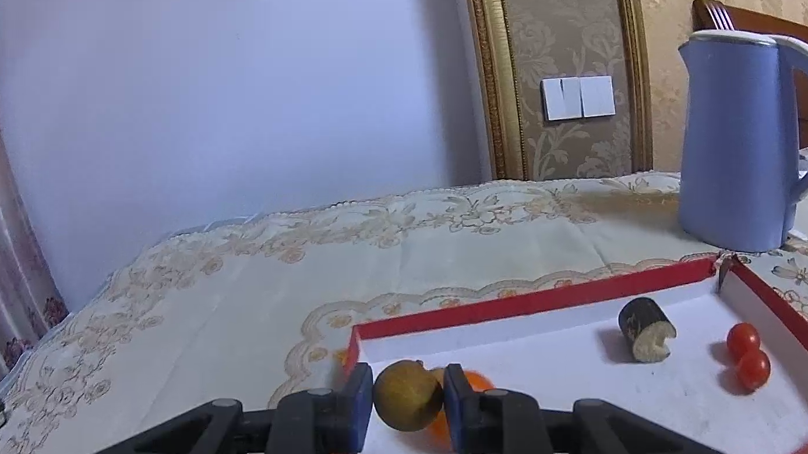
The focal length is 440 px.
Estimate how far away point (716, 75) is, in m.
0.333
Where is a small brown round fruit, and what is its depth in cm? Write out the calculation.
Location: (408, 396)
Endpoints: (408, 359), (408, 432)
Apparent size = 432 - 359 = 73 px
Real size: about 2.4 cm
Depth = focal length * real size / apparent size = 440 * 2.4 / 73 = 14.5 cm
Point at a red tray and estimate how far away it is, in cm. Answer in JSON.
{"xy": [539, 298], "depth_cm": 31.8}
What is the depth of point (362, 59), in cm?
86.1
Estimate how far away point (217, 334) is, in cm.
40.6
